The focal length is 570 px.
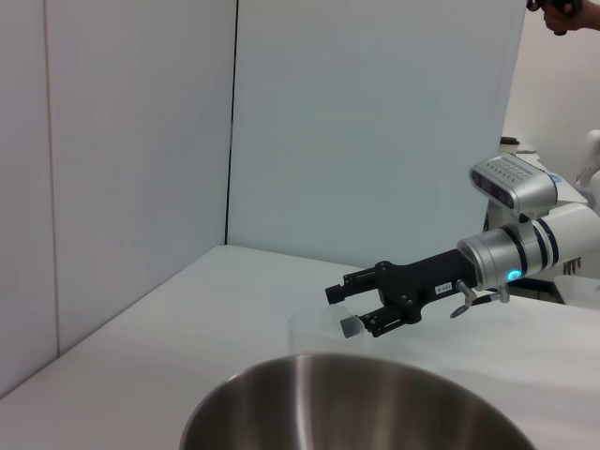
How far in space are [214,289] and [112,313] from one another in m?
0.15

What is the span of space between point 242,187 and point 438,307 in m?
0.36

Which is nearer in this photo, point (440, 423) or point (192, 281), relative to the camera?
point (440, 423)

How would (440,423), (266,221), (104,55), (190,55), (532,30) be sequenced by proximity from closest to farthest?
1. (440,423)
2. (104,55)
3. (190,55)
4. (266,221)
5. (532,30)

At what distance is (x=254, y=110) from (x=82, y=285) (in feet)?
1.31

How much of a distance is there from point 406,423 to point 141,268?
1.349 ft

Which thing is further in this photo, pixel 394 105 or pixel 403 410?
pixel 394 105

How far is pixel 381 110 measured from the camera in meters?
0.82

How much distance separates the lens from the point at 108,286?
64.8cm

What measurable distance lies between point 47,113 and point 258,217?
17.91 inches

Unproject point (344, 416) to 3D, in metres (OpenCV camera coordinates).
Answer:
(0.038, 0.140, 0.425)

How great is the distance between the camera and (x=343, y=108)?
32.91 inches

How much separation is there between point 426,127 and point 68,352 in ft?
1.78

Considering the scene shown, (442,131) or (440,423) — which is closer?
(440,423)

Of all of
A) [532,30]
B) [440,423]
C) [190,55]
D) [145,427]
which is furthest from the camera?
[532,30]

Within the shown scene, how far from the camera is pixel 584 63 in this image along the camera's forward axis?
2.33m

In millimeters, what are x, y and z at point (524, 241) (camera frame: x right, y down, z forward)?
(224, 13, 559)

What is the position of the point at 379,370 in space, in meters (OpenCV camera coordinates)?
(0.064, 0.107, 0.427)

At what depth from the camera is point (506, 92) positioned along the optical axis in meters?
0.77

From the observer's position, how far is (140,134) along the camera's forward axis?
2.150ft

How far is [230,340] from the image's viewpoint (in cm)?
64.0

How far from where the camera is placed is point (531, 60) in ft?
7.81

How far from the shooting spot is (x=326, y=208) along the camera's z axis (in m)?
0.89
